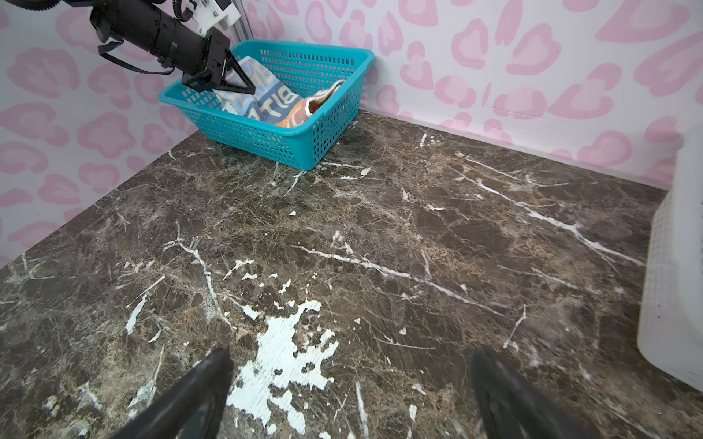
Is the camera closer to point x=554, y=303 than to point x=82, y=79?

yes

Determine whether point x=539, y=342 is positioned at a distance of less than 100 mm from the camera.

no

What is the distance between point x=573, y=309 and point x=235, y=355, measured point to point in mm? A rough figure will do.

Approximately 379 mm.

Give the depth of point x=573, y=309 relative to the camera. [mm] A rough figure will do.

Point x=573, y=309 sits about 267 mm away.

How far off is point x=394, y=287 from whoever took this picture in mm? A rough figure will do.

It's roughly 306 mm from the lens.

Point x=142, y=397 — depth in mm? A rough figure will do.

Close to 270 mm.

